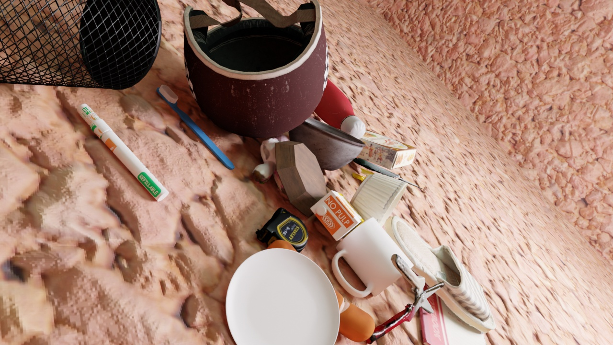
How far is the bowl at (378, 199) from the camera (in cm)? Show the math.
Opposite edges: (390, 177), (364, 219)
Real size parallel to the image plane ≈ 8.6 cm
Size in pixels = √((390 - 364)² + (219 - 177)²) = 49 px
Focal length ≈ 440 px
Depth = focal length × real size / size in pixels = 440 × 8.6 / 49 = 77.2 cm
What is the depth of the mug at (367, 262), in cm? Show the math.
Opposite edges: (340, 284), (393, 240)
Real size parallel to the image plane ≈ 10.1 cm
Size in pixels = √((393 - 340)² + (284 - 240)²) = 69 px
Depth = focal length × real size / size in pixels = 440 × 10.1 / 69 = 64.4 cm
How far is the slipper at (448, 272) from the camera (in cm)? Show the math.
Opposite edges: (392, 216), (495, 327)
Real size parallel to the image plane ≈ 25.9 cm
Size in pixels = √((495 - 392)² + (327 - 216)²) = 151 px
Depth = focal length × real size / size in pixels = 440 × 25.9 / 151 = 75.5 cm
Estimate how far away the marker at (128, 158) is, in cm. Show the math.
Opposite edges: (79, 105), (164, 198)
Real size parallel to the image plane ≈ 14.6 cm
Size in pixels = √((164 - 79)² + (198 - 105)²) = 126 px
Depth = focal length × real size / size in pixels = 440 × 14.6 / 126 = 51.0 cm
